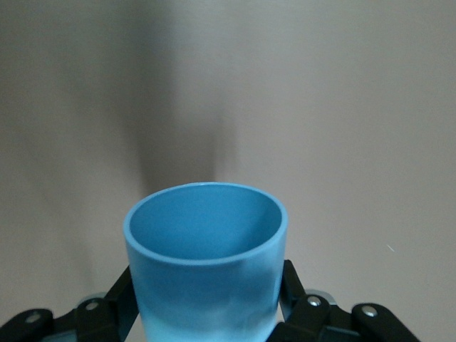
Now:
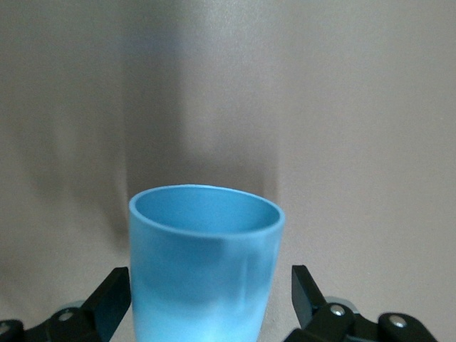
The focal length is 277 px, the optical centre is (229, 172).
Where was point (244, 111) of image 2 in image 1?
[204, 95]
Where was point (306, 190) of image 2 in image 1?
[251, 152]
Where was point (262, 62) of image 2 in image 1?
[216, 60]
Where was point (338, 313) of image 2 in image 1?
on the gripper
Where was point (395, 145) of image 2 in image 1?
[318, 119]
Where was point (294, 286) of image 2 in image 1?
on the gripper
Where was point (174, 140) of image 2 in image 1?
[155, 116]
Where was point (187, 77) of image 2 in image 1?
[163, 72]
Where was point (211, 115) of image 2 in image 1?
[180, 98]
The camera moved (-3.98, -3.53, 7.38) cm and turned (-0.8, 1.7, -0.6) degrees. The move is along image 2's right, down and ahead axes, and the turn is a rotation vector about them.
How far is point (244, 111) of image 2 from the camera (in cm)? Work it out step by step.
Match in image 1: (204, 95)
Lens distortion: small
With the camera's turn undone = (204, 95) rotated by (0.8, -1.7, 0.6) degrees = (196, 90)
Parallax in x = 196 − 244 = -48 px
Pixels from centre = 196 − 229 = -33 px
Depth = (focal length × move right − pixels from centre × move ahead) / parallax = (277 × (-3.98) − (-33) × 7.38) / (-48) = (-1102.46 − (-243.54)) / (-48) = -858.92 / (-48) = 17.9 cm
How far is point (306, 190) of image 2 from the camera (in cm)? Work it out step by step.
Match in image 1: (251, 152)
Lens distortion: small
With the camera's turn undone = (251, 152) rotated by (0.8, -1.7, 0.6) degrees = (243, 148)
Parallax in x = 243 − 306 = -63 px
Pixels from centre = 243 − 229 = 14 px
Depth = (focal length × move right − pixels from centre × move ahead) / parallax = (277 × (-3.98) − 14 × 7.38) / (-63) = (-1102.46 − 103.32) / (-63) = -1205.78 / (-63) = 19.1 cm
